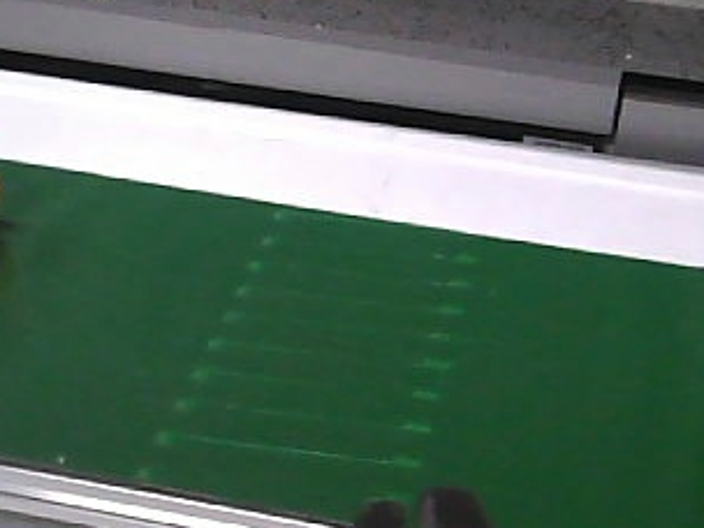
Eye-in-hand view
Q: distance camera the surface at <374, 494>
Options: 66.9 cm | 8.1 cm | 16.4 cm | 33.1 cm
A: 33.1 cm
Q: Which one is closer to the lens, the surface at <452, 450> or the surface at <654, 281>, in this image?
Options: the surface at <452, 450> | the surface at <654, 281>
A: the surface at <452, 450>
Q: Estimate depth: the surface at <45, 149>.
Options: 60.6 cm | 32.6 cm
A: 60.6 cm
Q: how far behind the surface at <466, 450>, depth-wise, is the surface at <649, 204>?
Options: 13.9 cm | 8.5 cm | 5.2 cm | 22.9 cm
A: 22.9 cm
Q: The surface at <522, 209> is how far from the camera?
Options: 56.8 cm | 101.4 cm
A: 56.8 cm
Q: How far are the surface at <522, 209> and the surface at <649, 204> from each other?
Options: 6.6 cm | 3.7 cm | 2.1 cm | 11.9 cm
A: 6.6 cm
